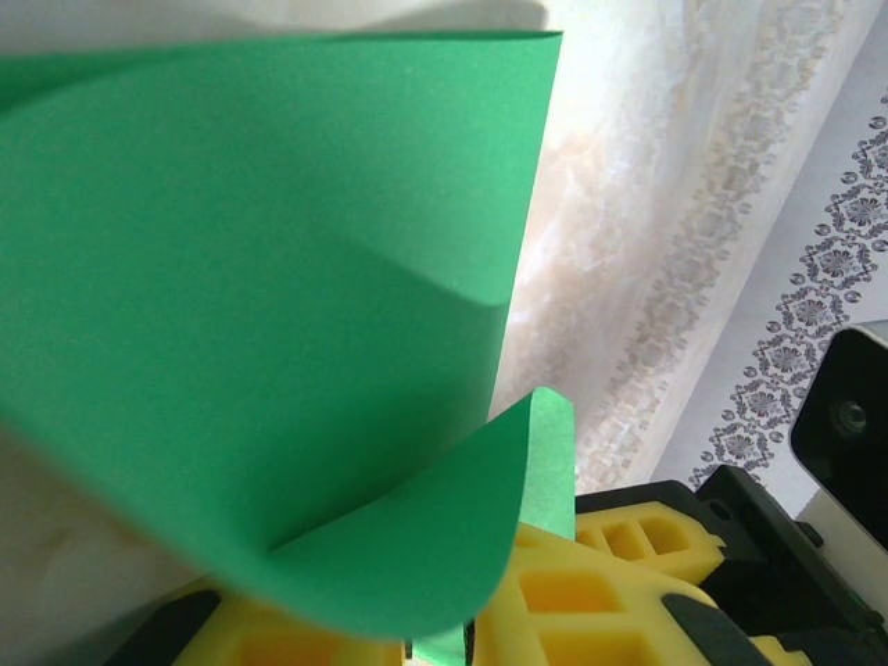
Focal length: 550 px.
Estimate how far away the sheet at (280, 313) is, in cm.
5.7
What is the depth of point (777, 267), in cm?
62.2
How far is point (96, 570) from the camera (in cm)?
5.4
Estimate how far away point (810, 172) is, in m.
0.602
